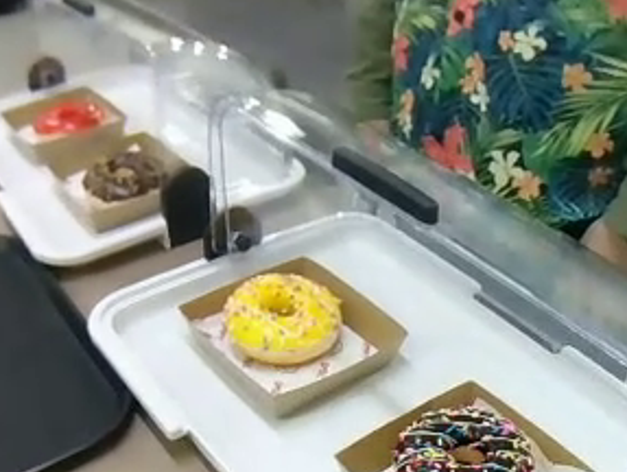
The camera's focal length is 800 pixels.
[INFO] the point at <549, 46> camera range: 697 millimetres
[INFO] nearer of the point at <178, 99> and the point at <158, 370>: the point at <158, 370>
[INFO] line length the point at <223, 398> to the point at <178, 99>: 324 millimetres
